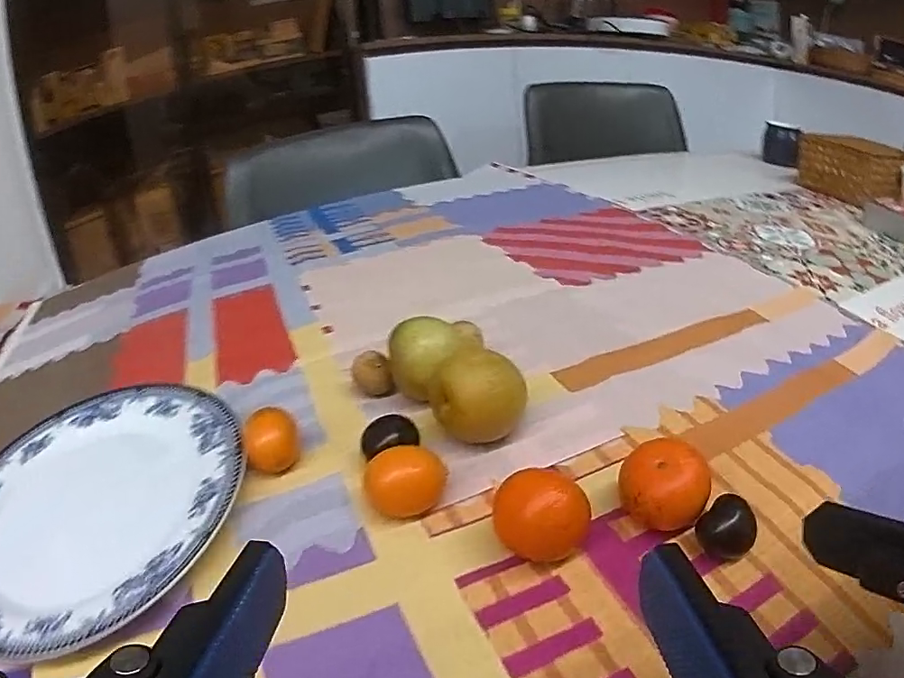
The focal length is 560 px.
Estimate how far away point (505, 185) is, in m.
0.744
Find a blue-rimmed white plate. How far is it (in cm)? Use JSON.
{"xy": [89, 517], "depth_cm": 25.2}
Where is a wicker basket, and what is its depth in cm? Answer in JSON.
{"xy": [856, 171], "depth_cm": 64.7}
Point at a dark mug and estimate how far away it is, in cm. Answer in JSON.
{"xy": [781, 138], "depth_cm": 86.0}
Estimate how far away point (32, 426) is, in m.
0.310
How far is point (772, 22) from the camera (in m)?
1.660
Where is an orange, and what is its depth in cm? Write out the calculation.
Position in the image: (540, 508)
Edge pixels: (493, 515), (590, 515)
Size in the image = 590 - 493 = 97 px
Real size ~ 3.8 cm
Depth = focal length * real size / size in the image = 560 * 3.8 / 97 = 21.9 cm
